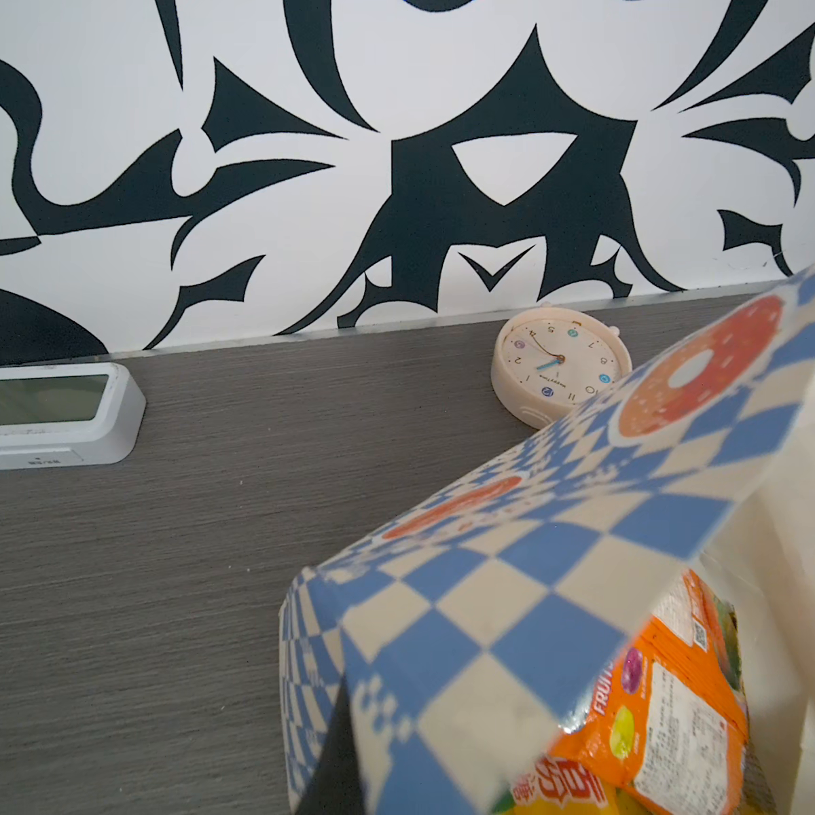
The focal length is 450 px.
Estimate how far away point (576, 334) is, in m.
0.457
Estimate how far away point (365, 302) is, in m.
0.519
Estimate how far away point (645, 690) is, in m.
0.204
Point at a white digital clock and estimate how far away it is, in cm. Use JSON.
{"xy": [45, 414], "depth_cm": 38.3}
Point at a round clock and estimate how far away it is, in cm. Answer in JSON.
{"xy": [562, 358], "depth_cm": 43.5}
